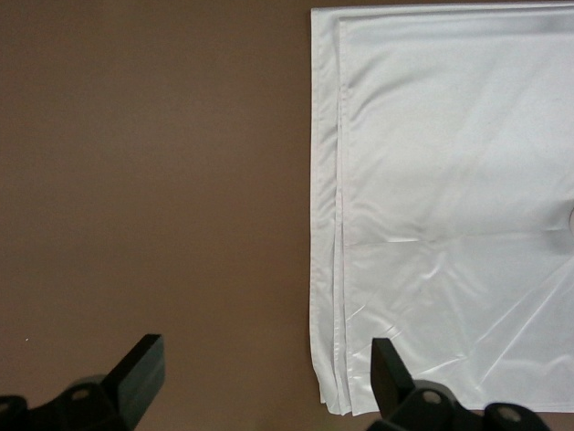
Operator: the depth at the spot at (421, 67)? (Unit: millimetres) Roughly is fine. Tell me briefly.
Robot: Maybe 547 mm.
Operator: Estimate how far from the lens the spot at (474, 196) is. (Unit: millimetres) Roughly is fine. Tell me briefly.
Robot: Around 586 mm.
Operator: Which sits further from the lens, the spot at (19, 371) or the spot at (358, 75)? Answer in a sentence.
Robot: The spot at (19, 371) is further.
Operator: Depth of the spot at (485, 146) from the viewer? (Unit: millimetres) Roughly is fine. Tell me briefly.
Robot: Close to 571 mm.
